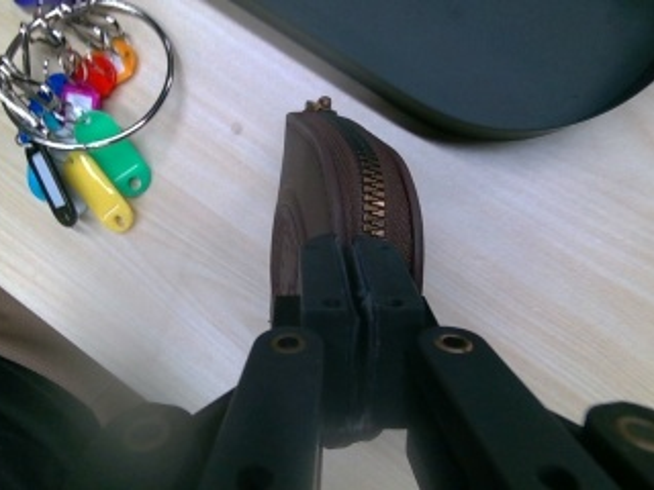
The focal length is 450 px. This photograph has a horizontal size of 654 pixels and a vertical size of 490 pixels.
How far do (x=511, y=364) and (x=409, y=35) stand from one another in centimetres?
16.5

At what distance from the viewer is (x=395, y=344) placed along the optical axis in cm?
8.0

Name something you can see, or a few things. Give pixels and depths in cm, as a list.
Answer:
- tabletop [589, 268]: 21.2 cm
- brown zippered pouch [346, 199]: 13.6 cm

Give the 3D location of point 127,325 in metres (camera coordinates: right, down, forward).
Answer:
(-0.110, 0.044, 0.239)

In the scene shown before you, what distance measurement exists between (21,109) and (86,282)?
0.311 ft

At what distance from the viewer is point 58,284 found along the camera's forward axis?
24.2 cm

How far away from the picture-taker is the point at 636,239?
0.209 metres

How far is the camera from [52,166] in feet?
0.719

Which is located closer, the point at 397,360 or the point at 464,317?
the point at 397,360

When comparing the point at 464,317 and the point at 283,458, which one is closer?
the point at 283,458

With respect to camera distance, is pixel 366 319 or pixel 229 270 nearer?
pixel 366 319

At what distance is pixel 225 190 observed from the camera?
0.752ft

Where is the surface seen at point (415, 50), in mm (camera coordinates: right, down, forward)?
(42, -93, 213)

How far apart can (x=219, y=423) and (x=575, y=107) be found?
8.34 inches

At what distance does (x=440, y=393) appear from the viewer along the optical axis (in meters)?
0.064

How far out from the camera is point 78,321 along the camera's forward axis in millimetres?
241

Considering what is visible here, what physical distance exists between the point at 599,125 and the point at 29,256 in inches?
11.87

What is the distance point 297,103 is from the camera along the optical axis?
22.2 centimetres
